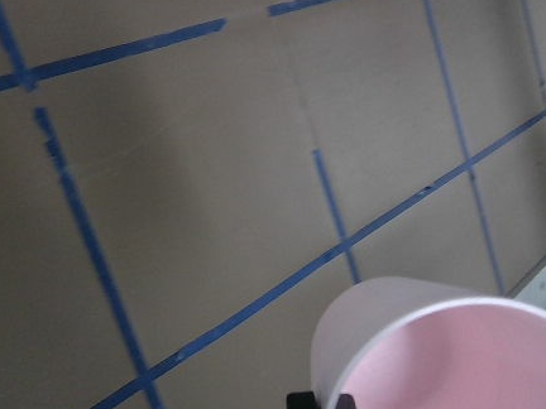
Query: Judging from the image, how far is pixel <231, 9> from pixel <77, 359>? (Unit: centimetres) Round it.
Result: 32 cm
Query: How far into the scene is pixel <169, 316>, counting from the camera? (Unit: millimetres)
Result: 467 mm
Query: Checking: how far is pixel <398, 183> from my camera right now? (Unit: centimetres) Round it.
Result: 66 cm
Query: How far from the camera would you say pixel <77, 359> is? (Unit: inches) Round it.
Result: 16 in
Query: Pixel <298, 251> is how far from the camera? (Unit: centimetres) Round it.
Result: 56 cm
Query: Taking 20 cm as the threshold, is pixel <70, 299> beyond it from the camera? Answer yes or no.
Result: Yes
